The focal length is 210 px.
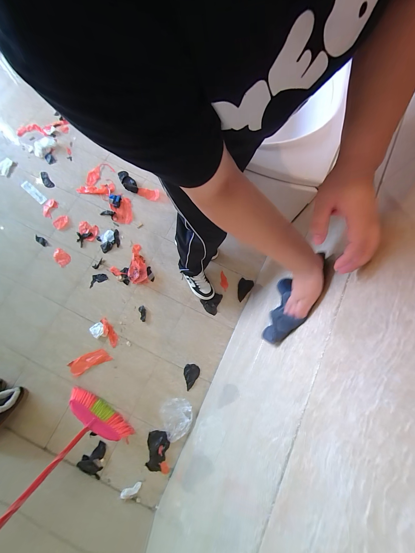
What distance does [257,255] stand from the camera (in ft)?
4.09

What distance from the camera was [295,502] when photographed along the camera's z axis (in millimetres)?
247

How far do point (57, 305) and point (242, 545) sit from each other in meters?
1.48

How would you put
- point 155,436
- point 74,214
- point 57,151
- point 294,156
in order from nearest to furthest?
point 294,156
point 155,436
point 74,214
point 57,151

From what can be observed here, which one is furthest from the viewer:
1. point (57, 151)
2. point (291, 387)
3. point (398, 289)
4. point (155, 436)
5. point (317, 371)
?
point (57, 151)

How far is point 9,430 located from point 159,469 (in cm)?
82.7

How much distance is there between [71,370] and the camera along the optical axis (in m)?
1.16

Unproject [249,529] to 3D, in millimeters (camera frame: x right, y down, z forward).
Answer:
(60, 360, 305)

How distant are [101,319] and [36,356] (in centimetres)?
33.5

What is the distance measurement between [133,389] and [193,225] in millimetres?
955

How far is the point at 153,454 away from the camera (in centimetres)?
109.7

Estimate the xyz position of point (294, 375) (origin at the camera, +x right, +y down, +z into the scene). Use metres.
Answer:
(0.150, 0.171, 0.370)

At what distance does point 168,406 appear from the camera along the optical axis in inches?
43.01

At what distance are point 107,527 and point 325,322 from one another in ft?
5.46

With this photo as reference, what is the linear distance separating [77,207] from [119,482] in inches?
61.96

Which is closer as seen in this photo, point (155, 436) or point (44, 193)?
point (155, 436)

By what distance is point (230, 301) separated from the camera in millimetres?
1190

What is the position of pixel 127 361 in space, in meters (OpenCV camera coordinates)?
(-0.426, 0.449, 1.136)

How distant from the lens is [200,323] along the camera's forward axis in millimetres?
1158

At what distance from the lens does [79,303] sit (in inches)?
46.05

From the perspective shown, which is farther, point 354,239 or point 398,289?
point 354,239

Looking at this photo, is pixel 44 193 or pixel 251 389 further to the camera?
pixel 44 193

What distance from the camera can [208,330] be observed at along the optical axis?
45.14 inches
